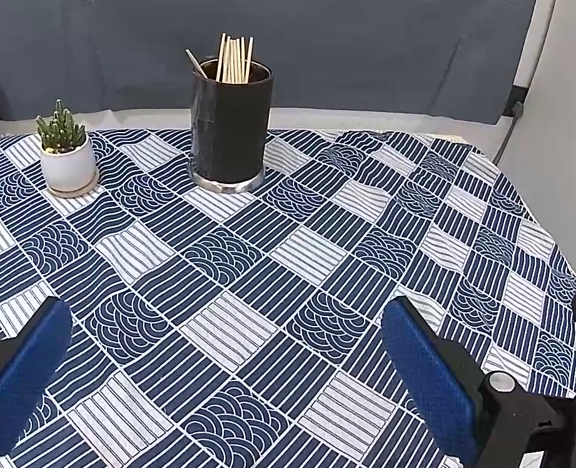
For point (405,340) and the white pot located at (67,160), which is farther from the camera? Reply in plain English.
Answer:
Comparing how far point (405,340) and the white pot located at (67,160) are from the camera, the farther is the white pot located at (67,160).
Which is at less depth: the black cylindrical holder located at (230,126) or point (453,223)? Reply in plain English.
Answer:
Between the black cylindrical holder located at (230,126) and point (453,223), the one that comes first in depth is the black cylindrical holder located at (230,126).
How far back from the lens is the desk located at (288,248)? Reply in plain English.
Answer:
The z-distance from the camera to the desk located at (288,248) is 0.487 m.
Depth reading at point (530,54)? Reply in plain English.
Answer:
Point (530,54) appears at a camera distance of 0.771 m.
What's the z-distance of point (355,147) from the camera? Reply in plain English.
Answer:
Along the camera's viewing axis, point (355,147) is 0.665 m out.
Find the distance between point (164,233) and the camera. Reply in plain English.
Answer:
Looking through the camera, point (164,233) is about 0.465 m away.
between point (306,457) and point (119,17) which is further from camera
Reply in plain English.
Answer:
Of point (306,457) and point (119,17), the more remote from the camera is point (119,17).
